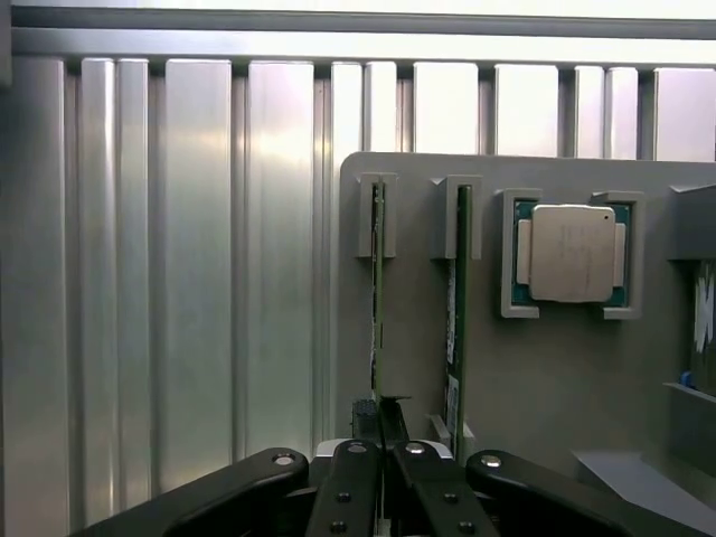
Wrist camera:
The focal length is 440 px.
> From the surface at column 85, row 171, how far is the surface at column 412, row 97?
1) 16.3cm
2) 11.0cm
1
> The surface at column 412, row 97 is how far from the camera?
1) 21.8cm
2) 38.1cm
1
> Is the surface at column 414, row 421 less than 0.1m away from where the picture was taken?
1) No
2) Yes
1
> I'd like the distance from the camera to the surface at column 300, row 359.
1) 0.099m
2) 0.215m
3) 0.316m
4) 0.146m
2
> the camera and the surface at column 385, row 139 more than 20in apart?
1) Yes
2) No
2
